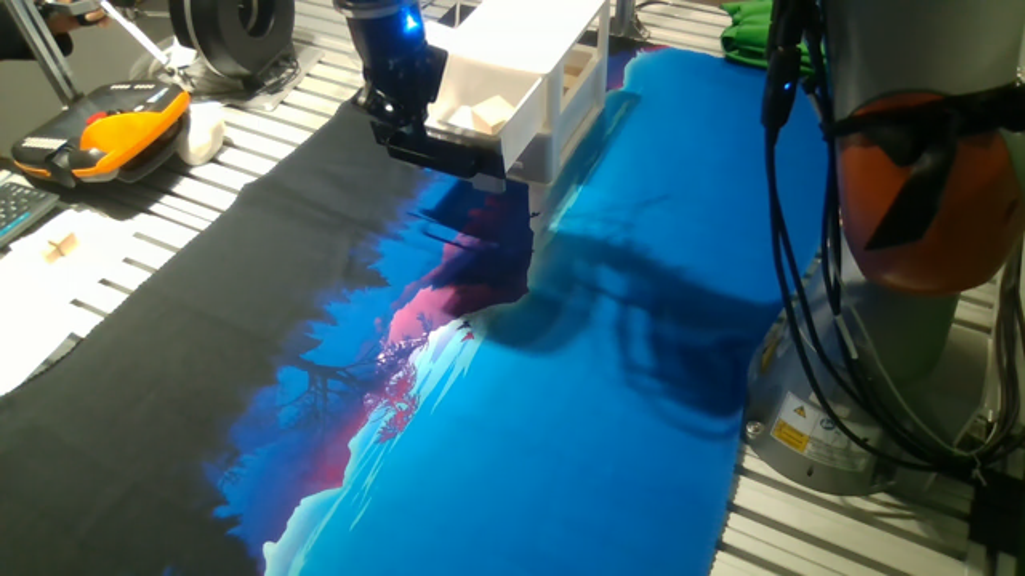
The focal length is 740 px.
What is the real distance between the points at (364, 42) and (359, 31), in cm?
1.1
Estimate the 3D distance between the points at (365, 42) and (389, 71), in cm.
4.2
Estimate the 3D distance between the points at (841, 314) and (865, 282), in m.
0.14
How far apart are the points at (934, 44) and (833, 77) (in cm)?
7.1
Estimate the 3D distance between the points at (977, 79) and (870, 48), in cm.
6.4
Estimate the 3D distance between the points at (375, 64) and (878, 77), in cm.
45.9
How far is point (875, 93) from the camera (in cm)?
47.6
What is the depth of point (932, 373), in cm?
64.1
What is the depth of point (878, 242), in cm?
50.4
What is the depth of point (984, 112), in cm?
44.7
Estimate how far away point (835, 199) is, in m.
0.53
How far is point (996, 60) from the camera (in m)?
0.44
